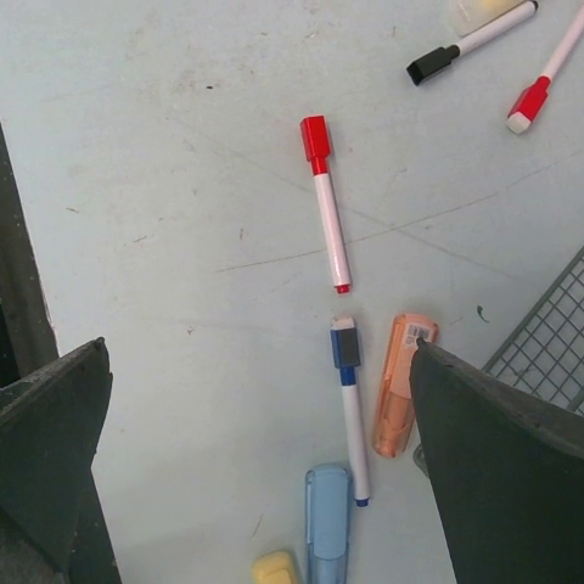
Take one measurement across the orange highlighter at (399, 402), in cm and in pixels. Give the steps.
True size ≈ 8.5 cm
Edge pixels: (388, 456), (418, 315)
Size in the image = sqrt((418 - 388)^2 + (456 - 315)^2) = 144 px
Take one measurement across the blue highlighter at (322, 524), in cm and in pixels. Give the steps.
True size ≈ 2.4 cm
Edge pixels: (307, 524), (348, 524)
Size in the image = 348 - 307 = 41 px
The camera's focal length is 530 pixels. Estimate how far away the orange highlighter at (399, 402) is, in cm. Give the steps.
Depth = focal length * true size / size in the image = 530 * 8.5 / 144 = 31.3 cm
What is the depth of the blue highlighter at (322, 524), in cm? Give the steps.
Depth = focal length * true size / size in the image = 530 * 2.4 / 41 = 31.0 cm
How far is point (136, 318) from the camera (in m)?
0.294
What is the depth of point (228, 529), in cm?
29.7
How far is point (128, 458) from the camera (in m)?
0.289
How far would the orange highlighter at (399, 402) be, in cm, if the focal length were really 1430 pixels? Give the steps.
Depth = focal length * true size / size in the image = 1430 * 8.5 / 144 = 84.4 cm
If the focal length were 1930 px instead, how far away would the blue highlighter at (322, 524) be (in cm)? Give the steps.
Depth = focal length * true size / size in the image = 1930 * 2.4 / 41 = 113.0 cm
